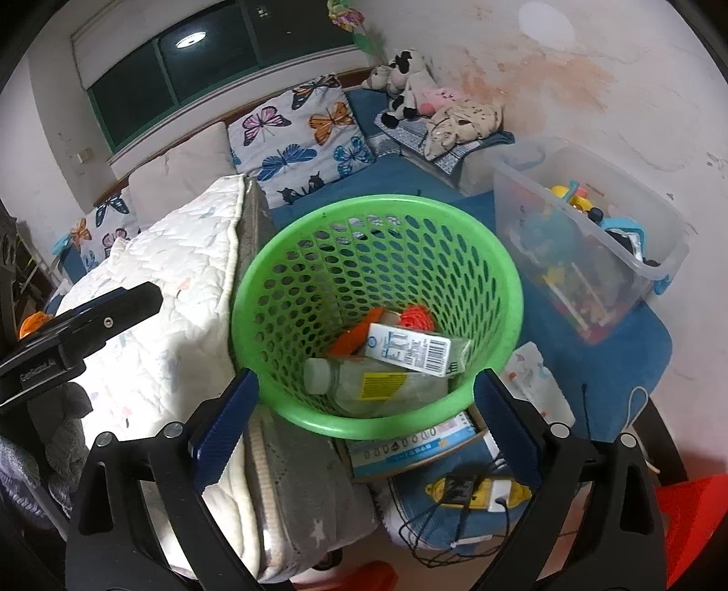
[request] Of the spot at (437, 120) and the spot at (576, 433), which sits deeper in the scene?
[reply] spot at (437, 120)
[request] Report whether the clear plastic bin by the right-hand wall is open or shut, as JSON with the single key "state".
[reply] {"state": "open"}
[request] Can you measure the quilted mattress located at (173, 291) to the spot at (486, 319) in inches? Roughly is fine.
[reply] 15
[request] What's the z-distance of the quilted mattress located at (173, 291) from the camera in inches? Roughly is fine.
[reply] 12
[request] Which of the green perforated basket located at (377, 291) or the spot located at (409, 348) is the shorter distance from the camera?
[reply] spot located at (409, 348)
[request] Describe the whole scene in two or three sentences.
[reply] A black robotic gripper is positioned over a room with a green perforated basket holding a bottle and other small items. A bed with a white quilted cover and butterfly-patterned pillows is on the left, below a dark window. On the right are stuffed animals and a clear bin of toys against a stained wall, with a power strip and cables lower down.
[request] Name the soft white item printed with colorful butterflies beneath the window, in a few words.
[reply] A butterfly-print pillow
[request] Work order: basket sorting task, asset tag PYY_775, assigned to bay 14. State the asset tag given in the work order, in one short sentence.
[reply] The asset tag is PYY_775.
